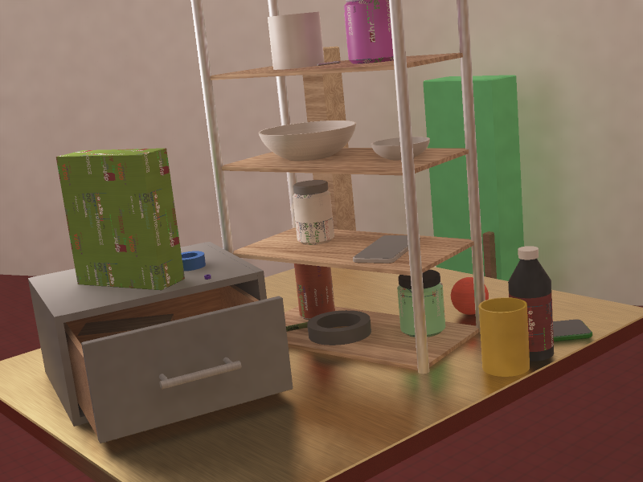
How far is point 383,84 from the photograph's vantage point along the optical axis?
3.805 metres

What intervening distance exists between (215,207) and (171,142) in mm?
387

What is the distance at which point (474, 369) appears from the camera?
134.6 centimetres

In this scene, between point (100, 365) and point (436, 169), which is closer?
point (100, 365)

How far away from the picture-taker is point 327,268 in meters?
1.605

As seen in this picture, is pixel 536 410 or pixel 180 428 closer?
pixel 180 428

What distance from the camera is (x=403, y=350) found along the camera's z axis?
1430 millimetres

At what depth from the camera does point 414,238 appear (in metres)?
1.297

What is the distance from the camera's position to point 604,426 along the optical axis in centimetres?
260.9

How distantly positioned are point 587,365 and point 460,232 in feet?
2.228

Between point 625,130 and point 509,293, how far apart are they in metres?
2.302

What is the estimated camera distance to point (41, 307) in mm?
1372

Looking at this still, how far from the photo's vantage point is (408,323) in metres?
1.476

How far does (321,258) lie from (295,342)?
0.543 ft

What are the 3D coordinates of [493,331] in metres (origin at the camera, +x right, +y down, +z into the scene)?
(0.250, 0.132, 1.297)

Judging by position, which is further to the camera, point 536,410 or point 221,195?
point 536,410

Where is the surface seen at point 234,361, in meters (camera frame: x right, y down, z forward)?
(-0.120, 0.167, 1.228)
